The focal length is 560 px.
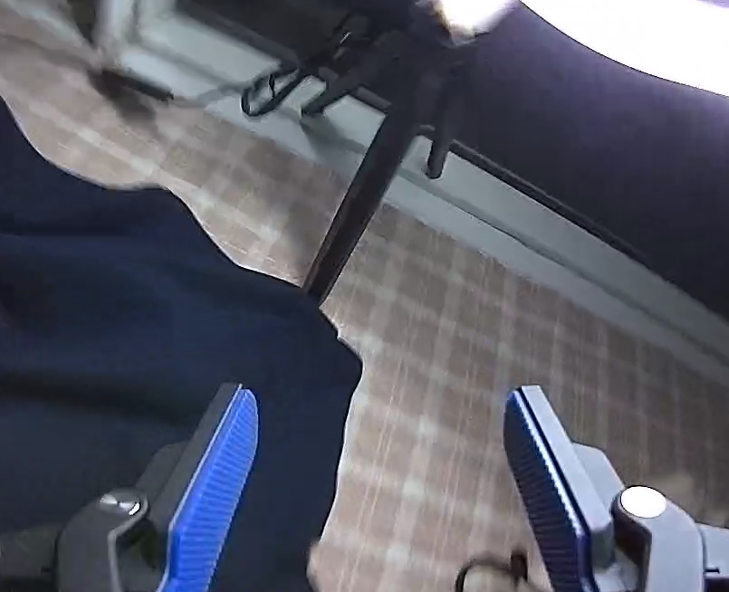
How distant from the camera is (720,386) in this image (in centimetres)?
47.3

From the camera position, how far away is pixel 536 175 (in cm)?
44.9

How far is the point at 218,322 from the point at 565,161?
306 millimetres

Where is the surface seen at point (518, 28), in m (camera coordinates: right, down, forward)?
(0.107, -0.184, 0.346)

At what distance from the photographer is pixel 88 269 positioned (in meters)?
0.272

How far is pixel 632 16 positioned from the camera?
6.35 inches

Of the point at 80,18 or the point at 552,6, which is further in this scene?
the point at 80,18

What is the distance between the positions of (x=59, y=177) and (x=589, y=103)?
37.0cm

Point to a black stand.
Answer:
[369,182]

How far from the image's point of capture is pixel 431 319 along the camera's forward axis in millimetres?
377

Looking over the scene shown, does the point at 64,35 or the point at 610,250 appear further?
the point at 610,250

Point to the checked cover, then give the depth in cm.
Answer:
[513, 372], 38.0 cm

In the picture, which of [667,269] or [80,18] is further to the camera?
[667,269]

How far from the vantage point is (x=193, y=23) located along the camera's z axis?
16.11 inches

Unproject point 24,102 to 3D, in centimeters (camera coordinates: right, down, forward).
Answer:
(-24.5, -13.2, 32.9)

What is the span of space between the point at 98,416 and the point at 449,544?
200 millimetres

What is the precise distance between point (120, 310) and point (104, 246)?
38 millimetres

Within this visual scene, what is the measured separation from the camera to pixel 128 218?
291 mm

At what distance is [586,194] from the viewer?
0.450 m
